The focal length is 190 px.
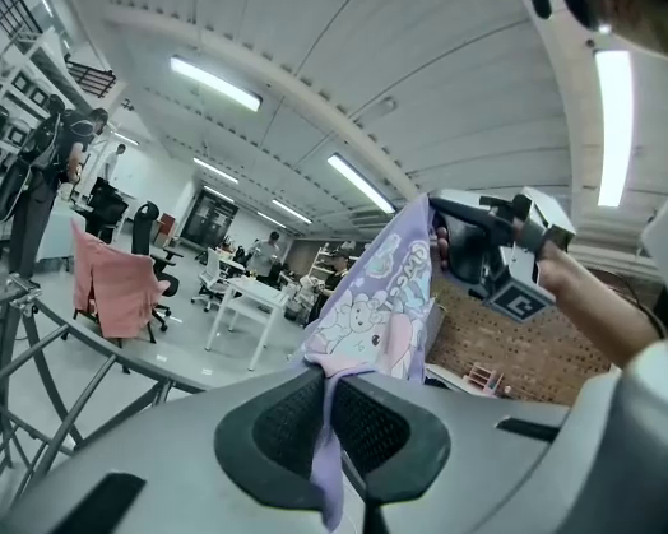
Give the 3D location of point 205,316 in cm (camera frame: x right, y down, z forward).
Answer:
(-175.9, 68.2, 226.9)

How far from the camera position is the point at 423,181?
233.9 centimetres

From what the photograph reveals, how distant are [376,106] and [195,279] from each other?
428.4 cm

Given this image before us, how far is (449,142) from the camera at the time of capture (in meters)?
1.580

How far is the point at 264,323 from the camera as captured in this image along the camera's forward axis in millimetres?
1757

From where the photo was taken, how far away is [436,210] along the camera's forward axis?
0.226 metres

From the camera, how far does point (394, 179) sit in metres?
2.305

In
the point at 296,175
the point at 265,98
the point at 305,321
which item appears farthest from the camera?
the point at 305,321

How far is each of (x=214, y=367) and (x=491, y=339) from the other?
311.2cm

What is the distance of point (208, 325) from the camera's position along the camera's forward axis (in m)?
2.090

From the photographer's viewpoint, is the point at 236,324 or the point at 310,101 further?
the point at 236,324

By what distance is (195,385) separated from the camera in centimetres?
27.0

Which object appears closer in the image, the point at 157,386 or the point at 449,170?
the point at 157,386

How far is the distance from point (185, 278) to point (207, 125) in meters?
3.009

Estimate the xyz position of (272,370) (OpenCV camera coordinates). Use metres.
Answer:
(-0.671, 1.142, 1.884)

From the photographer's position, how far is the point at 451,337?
7.799 feet

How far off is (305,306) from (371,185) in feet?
9.967

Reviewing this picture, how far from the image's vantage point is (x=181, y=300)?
2.288 metres

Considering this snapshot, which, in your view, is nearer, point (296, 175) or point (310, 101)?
point (310, 101)

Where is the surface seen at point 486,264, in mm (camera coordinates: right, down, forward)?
(181, -4, 197)

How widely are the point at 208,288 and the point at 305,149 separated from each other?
8.342 ft

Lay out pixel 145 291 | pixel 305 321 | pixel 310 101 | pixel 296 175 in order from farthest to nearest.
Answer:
pixel 305 321 → pixel 296 175 → pixel 310 101 → pixel 145 291

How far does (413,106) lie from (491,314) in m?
2.520
